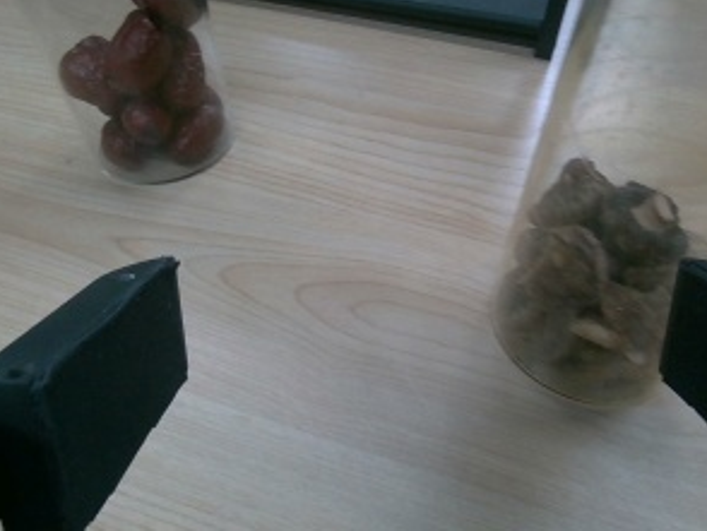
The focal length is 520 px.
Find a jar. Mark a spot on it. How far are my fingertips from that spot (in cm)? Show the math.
Where the fingertips would meet: at (420, 272), depth ≈ 11.2 cm
Jar: at (111, 6), depth ≈ 17.6 cm
Forward = object depth - fingertip depth = 17.6 - 11.2 = 6.4 cm
Right of the fingertips ≈ -9.9 cm
Down from the fingertips ≈ -8.7 cm
Total distance = sqrt(forward^2 + right^2 + down^2) = sqrt(6.4^2 + (-9.9)^2 + (-8.7)^2) = 14.7 cm
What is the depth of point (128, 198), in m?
0.220
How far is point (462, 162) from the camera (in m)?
0.238
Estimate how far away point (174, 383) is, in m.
0.084
